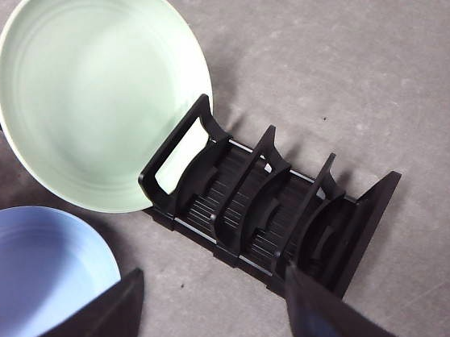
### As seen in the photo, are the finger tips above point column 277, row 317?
yes

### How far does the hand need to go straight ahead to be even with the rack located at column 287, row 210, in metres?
around 0.222 m

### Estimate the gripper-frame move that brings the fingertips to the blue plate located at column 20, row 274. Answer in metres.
left 0.179 m, then down 0.122 m, then forward 0.185 m

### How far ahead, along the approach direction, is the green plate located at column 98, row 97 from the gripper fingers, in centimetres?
around 23.0 cm

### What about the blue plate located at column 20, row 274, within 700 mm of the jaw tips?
yes

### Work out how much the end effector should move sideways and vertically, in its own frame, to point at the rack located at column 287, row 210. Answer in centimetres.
right 7.3 cm, then down 7.3 cm

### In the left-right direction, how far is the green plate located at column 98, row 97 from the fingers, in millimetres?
left 102 mm

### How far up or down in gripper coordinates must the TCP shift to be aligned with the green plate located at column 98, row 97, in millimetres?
up 34 mm

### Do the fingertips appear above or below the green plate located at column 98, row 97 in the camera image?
below

